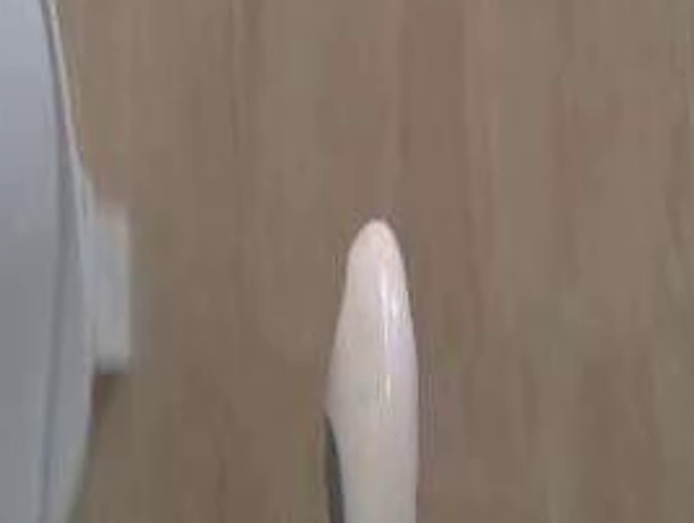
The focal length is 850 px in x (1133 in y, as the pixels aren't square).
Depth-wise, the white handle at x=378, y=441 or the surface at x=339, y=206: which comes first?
The white handle at x=378, y=441
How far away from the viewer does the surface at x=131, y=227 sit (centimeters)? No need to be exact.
60 cm
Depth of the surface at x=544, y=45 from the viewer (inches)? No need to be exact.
19 in
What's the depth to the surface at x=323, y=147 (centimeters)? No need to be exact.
54 cm
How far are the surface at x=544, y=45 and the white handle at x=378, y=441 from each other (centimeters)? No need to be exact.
32 cm
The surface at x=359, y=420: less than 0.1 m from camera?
No
